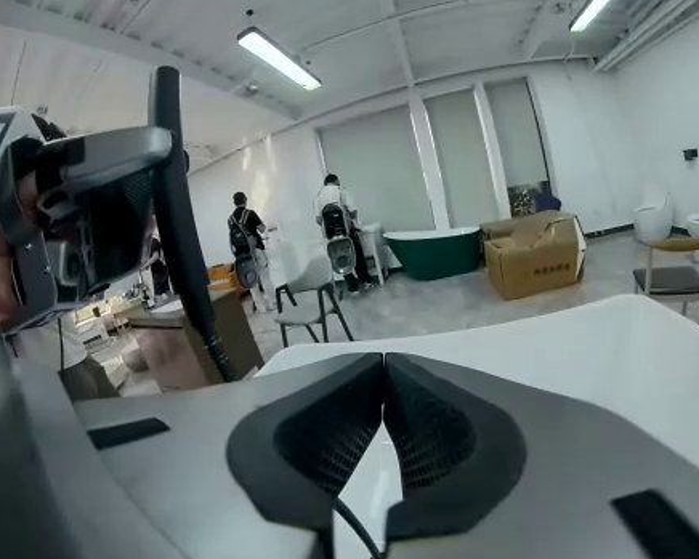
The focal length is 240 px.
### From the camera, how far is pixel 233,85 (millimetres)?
Approx. 2224 millimetres

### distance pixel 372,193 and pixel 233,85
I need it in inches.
Approx. 100.7 inches

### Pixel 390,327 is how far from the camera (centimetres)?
Approx. 233.5 centimetres

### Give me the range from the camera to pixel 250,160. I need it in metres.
Approx. 4.325 metres

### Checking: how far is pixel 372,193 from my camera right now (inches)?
Approx. 150.0 inches

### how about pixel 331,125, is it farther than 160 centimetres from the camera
Yes

